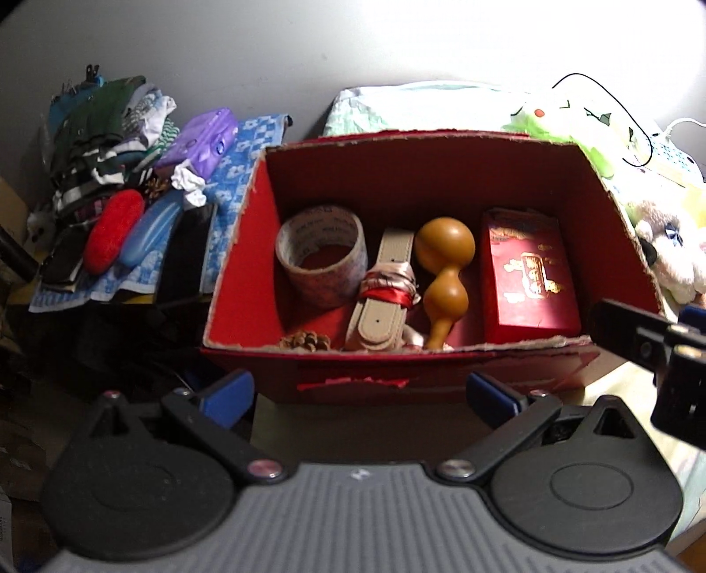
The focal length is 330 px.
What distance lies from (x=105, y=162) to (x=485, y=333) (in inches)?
24.52

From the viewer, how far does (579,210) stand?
0.811 feet

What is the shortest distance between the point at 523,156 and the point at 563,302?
13.4 centimetres

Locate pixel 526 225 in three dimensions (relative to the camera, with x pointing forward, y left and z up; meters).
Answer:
(0.291, -0.161, 0.067)

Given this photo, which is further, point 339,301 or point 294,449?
point 339,301

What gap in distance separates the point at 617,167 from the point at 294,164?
442 mm

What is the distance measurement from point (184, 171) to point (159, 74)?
38.4 centimetres

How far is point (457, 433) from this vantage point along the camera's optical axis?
0.804 ft

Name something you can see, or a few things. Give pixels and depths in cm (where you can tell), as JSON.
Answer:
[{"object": "purple packet", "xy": [207, 136], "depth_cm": 45.9}, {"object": "pine cone", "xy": [305, 340]}, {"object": "blue patterned cloth", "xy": [238, 167], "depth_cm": 48.5}, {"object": "beige strap", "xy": [381, 290], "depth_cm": 27.9}, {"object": "brown gourd", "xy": [443, 277], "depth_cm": 28.1}, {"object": "red case", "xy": [115, 229], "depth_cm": 38.5}]

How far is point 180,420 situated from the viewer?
0.08m

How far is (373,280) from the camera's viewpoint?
284 mm

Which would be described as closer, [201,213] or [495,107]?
[201,213]

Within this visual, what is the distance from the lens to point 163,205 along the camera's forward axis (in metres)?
0.42

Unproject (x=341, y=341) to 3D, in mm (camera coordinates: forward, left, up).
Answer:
(294, 20, -44)

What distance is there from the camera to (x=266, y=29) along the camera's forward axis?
460 millimetres

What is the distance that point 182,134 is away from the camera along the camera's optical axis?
18.63 inches

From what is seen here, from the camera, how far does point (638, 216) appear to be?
24.7 cm
